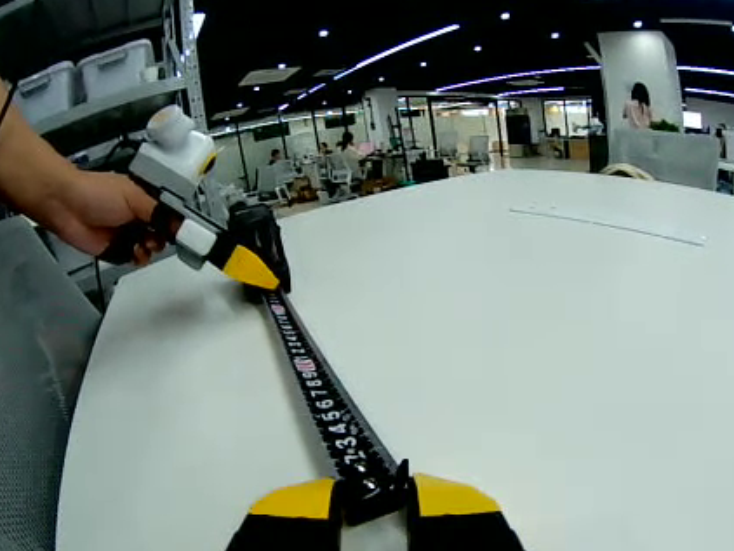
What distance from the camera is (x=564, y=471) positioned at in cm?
11.1

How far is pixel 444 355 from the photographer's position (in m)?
0.204

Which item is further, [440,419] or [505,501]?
[440,419]

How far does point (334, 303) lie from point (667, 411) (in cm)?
25.0

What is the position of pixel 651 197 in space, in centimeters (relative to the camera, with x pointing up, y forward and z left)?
(16.7, 55.1, -55.0)

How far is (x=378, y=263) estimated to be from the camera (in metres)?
0.381

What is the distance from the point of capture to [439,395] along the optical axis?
17.1 cm

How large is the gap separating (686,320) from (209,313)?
398 mm

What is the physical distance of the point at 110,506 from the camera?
4.58 inches

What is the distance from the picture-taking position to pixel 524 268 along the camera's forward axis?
306 millimetres

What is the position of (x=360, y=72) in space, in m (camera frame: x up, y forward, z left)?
(3.472, 5.589, 0.122)

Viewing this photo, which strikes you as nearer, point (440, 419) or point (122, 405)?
point (440, 419)

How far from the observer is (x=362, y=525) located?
0.107 metres

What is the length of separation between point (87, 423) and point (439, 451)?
0.736 feet

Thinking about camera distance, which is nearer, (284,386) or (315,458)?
(315,458)

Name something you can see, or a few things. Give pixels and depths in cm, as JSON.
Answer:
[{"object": "case", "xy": [258, 238], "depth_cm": 32.9}, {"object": "blade", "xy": [315, 386], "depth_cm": 17.8}]

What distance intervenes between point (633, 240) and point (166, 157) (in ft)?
1.583

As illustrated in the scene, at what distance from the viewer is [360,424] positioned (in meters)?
0.143
